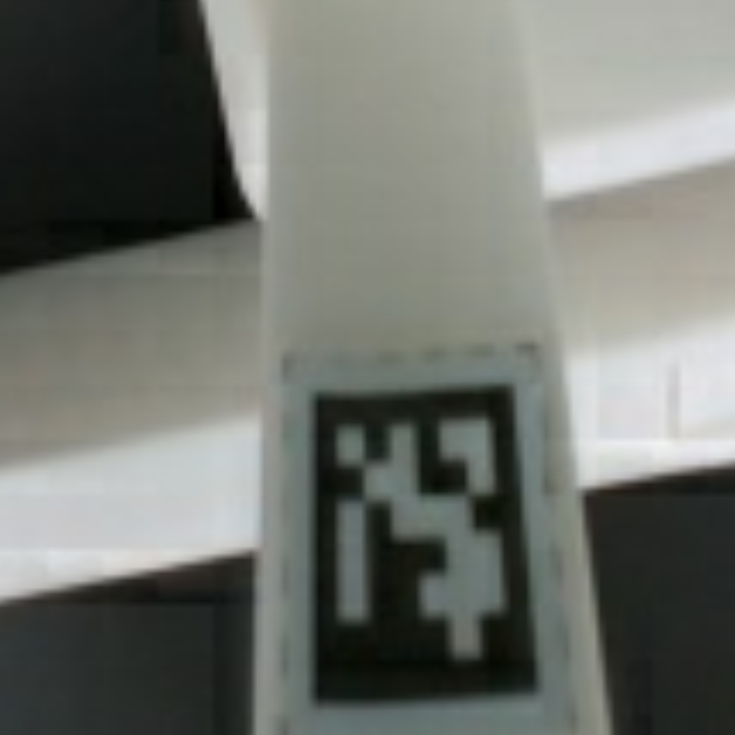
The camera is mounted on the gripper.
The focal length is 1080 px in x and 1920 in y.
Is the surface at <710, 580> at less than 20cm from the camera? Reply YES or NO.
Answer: NO.
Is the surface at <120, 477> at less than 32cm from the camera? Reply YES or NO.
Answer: YES.
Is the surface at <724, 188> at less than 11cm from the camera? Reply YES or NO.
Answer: NO.
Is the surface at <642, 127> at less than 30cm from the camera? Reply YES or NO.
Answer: YES.
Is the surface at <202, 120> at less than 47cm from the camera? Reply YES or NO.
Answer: YES.
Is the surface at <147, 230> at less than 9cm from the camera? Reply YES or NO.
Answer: NO.
